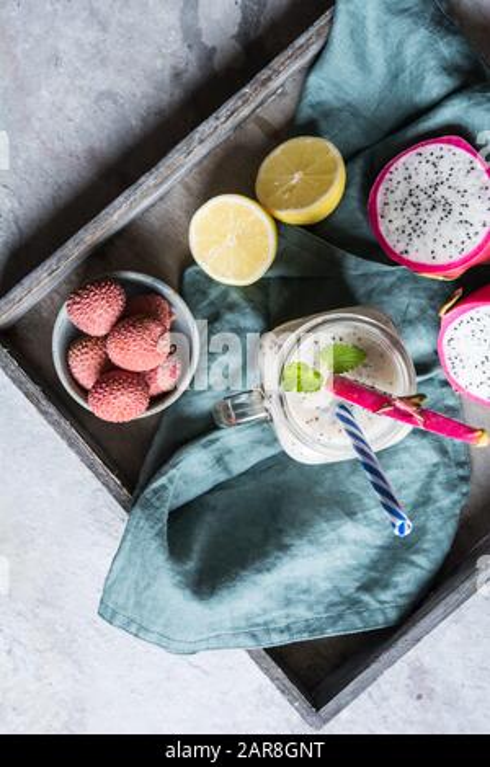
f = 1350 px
The real-world width of the white ceramic bowl at (177, 328) is close to 3.6 in.
The real-world width of the glass mason jar at (317, 408) is close to 4.6 in.
The real-world width of the lychee fruit at (138, 343) is close to 1.4 in.
The real-world width of the lemon half at (234, 239) is close to 2.2 in.
The real-world width of the yellow lemon at (301, 180) is close to 2.2 in.
The real-world width of the blue and white straw at (374, 470) is close to 0.3 in.
